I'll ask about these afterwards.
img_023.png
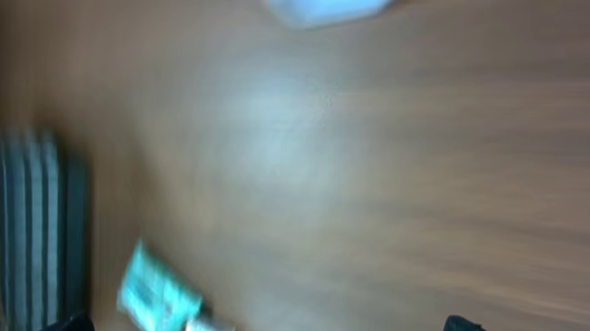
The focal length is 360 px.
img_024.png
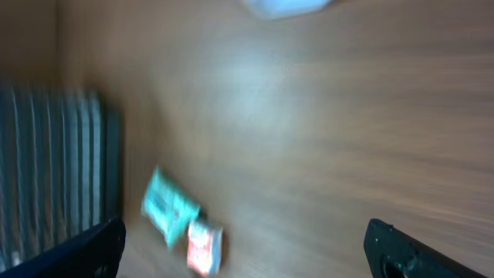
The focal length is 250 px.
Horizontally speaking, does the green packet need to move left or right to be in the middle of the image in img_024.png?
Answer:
Right.
